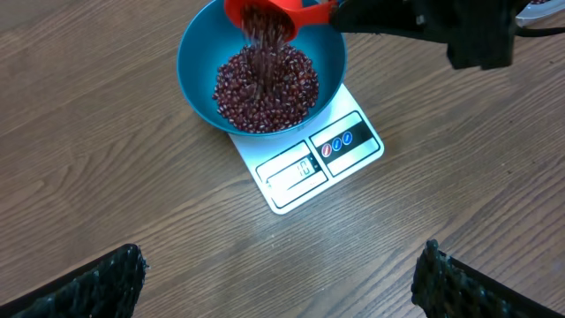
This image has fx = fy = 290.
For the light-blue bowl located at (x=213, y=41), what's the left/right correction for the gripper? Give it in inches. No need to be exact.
left 3 in
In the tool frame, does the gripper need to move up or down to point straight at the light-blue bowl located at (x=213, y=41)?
up
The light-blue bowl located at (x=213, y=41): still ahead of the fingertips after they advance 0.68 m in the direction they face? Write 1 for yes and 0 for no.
0
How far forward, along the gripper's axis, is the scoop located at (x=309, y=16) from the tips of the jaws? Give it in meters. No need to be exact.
~0.17 m
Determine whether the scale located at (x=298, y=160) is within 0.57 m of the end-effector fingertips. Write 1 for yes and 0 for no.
1
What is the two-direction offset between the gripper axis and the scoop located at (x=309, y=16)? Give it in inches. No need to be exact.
right 1 in, then up 3 in
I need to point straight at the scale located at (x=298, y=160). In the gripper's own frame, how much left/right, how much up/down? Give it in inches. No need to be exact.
right 1 in, then down 3 in
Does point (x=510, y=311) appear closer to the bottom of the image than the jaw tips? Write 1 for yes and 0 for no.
1
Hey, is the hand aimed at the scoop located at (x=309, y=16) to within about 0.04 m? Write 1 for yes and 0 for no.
0
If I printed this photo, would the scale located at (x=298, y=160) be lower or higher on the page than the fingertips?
higher
